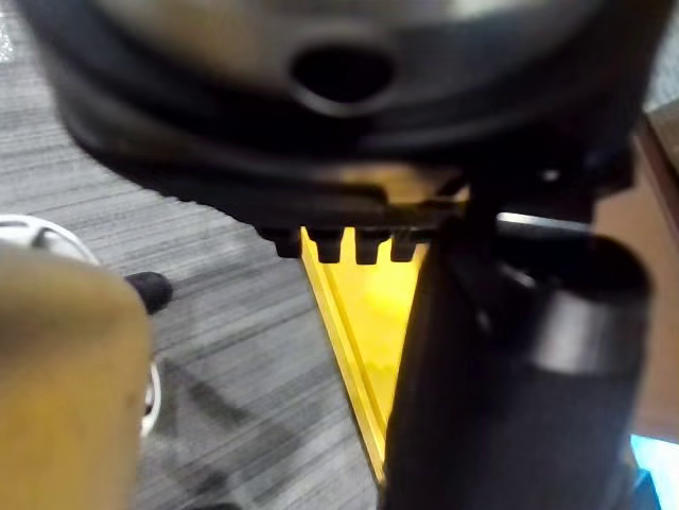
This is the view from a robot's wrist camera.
[request] Could you estimate how far the surface at x=462, y=266 is from the camera in millimeters? A rough figure will do.
[reply] 52 millimeters.
[request] Looking at this photo, what's the depth of the surface at x=285, y=492 in millimeters? A rough figure will do.
[reply] 595 millimeters.
[request] Estimate depth: the surface at x=263, y=361. Report lengths in millimeters. A rough figure will do.
[reply] 600 millimeters.
[request] Depth of the surface at x=411, y=353 from the viewer in millimeters? A rough figure will do.
[reply] 63 millimeters.
[request] How long would a straight line from the surface at x=411, y=353 to the surface at x=255, y=370 be in millimeters? A rough figure will do.
[reply] 586 millimeters.
[request] Between the surface at x=462, y=266 and the surface at x=285, y=492, what's the distance in millimeters? A rough figure will do.
[reply] 694 millimeters.
[request] What's the depth to the surface at x=255, y=370 in millimeters? A rough figure will do.
[reply] 592 millimeters.
